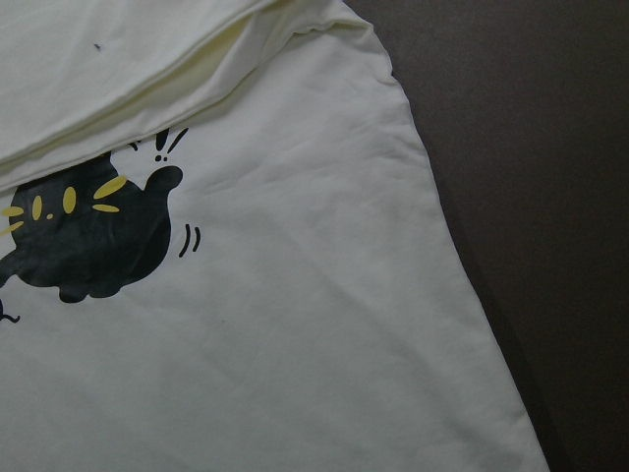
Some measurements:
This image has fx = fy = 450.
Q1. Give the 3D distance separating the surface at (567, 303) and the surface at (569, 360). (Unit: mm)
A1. 28 millimetres.

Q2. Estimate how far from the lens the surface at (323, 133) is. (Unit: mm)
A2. 284 millimetres.

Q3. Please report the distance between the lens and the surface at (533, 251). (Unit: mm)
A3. 238 millimetres.

